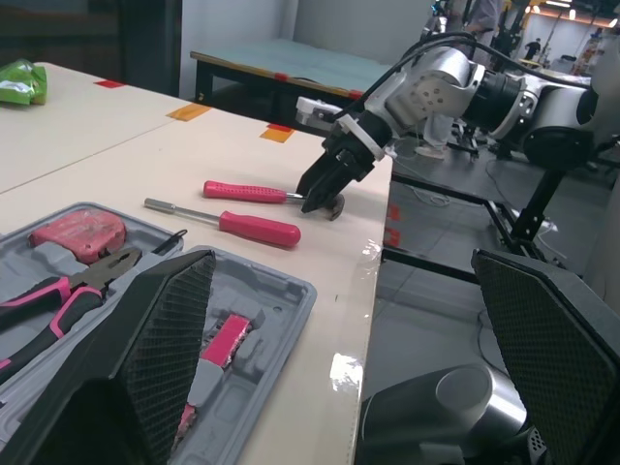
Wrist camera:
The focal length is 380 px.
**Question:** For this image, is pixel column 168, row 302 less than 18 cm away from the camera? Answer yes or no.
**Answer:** Yes

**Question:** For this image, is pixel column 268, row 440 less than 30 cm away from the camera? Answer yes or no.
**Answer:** Yes

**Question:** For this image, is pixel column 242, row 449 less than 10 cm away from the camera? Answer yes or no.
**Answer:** No

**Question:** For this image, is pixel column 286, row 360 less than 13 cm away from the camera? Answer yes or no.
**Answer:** No

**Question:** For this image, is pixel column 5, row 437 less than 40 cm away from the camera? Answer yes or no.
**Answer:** Yes

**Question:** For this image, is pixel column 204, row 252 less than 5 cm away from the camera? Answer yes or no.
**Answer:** No

